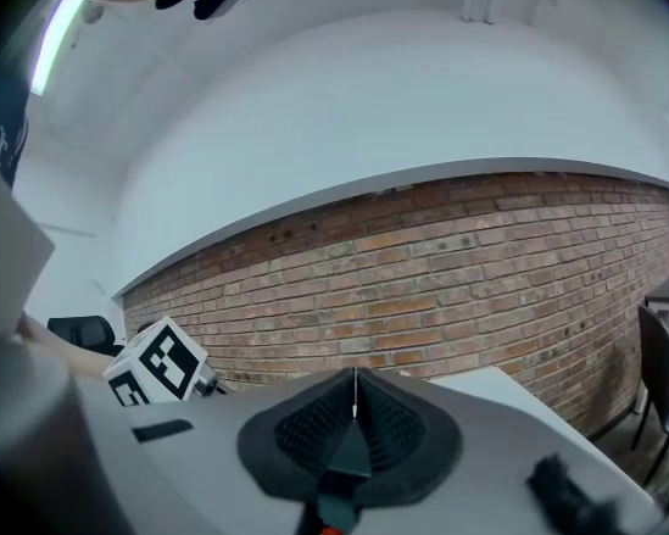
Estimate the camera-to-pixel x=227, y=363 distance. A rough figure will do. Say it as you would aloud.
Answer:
seven hundred ninety-eight millimetres
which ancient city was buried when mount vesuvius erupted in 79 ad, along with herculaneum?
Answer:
pompeii was buried in that eruption.
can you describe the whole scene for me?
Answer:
it's a wide, curved view of an indoor room with a white table surface up front and a dark gripper at the bottom. behind it is a wall that's reddish brick below and plain white above. there's a white cube with black square markers on the left, a dark chair on the right and a bright light at the top left.
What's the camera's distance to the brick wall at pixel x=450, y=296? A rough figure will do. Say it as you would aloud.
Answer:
five hundred thirty-eight millimetres
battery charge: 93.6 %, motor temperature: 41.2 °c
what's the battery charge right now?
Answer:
93.6 %
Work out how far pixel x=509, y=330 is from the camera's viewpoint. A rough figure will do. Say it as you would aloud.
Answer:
four hundred fifty millimetres
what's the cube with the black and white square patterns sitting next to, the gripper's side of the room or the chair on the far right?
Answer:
it's on the left side, away from the chair on the far right.
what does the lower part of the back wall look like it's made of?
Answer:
it looks like it's made of bricks.
